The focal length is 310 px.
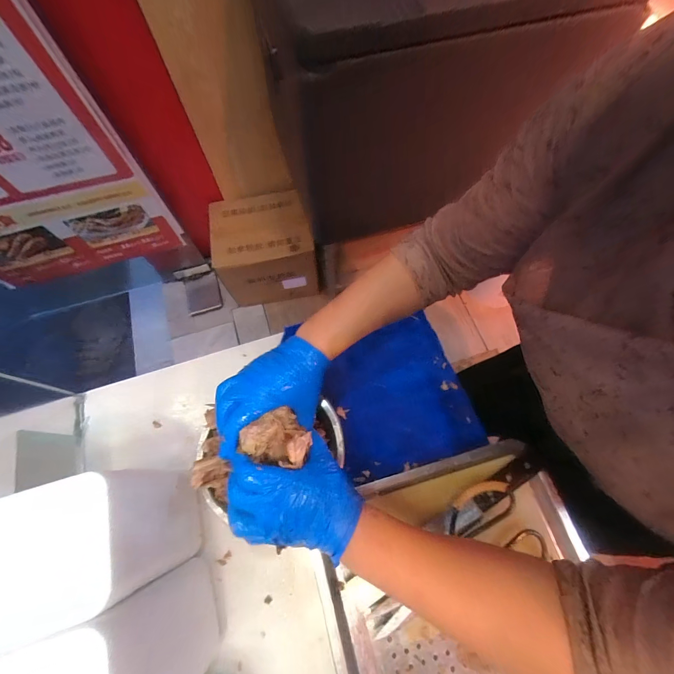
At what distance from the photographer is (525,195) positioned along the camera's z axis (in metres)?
0.25

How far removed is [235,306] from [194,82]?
0.80m

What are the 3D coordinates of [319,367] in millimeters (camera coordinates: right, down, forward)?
(-20, 36, 361)

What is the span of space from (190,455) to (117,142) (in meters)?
0.94

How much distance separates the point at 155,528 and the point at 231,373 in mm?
250

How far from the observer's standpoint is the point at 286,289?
1.32m

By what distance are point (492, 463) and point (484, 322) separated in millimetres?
998

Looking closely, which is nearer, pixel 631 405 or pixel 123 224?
pixel 631 405

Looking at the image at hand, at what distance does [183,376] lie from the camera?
536mm

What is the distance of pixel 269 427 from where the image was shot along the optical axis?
31.8 cm

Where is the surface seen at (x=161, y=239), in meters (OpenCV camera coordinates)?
(-0.697, -0.386, 1.245)

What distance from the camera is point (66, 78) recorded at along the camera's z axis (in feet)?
2.54

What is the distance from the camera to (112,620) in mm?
256

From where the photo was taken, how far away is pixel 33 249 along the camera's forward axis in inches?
42.60

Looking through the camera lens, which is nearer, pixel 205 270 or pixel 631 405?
pixel 631 405

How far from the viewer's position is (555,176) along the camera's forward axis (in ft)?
0.72

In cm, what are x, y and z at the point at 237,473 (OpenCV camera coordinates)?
(-9.6, 13.2, 30.4)

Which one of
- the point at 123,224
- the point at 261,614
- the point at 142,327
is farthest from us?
the point at 142,327

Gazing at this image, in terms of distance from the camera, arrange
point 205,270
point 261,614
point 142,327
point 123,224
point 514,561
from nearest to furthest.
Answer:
point 514,561 < point 261,614 < point 123,224 < point 205,270 < point 142,327

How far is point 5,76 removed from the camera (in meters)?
0.72

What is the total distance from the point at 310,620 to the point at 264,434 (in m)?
0.29

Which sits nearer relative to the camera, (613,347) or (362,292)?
(613,347)

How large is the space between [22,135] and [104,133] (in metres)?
0.19
